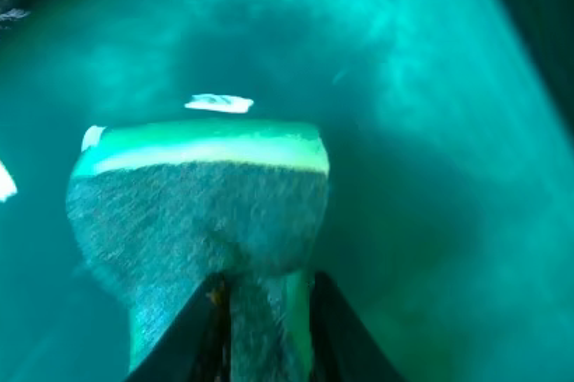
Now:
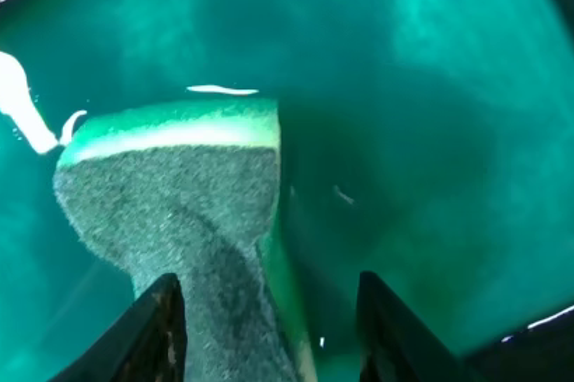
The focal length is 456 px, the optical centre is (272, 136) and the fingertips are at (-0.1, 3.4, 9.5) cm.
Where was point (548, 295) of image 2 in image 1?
[543, 381]
